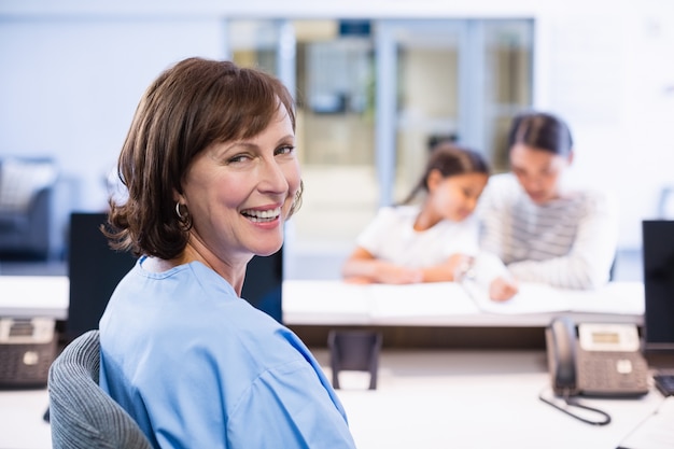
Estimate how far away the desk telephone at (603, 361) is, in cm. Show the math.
Edge pixels: (547, 362), (647, 363)
Real size across the line of sight ≈ 23.2 cm
Apparent size = √((647 - 547)² + (363 - 362)²) = 100 px
Focal length ≈ 760 px
Depth = focal length × real size / apparent size = 760 × 23.2 / 100 = 176.3 cm
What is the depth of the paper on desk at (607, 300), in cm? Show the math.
Edge pixels: (569, 298), (644, 298)
Real size across the line of sight ≈ 20.3 cm
Apparent size = 644 - 569 = 75 px
Depth = focal length × real size / apparent size = 760 × 20.3 / 75 = 205.7 cm
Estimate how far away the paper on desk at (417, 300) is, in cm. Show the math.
Edge pixels: (369, 304), (472, 300)
Real size across the line of sight ≈ 27.4 cm
Apparent size = √((472 - 369)² + (304 - 300)²) = 103 px
Depth = focal length × real size / apparent size = 760 × 27.4 / 103 = 202.2 cm
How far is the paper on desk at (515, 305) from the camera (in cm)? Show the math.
Edge pixels: (468, 295), (566, 302)
Real size across the line of sight ≈ 25.3 cm
Apparent size = √((566 - 468)² + (302 - 295)²) = 98 px
Depth = focal length × real size / apparent size = 760 × 25.3 / 98 = 196.2 cm
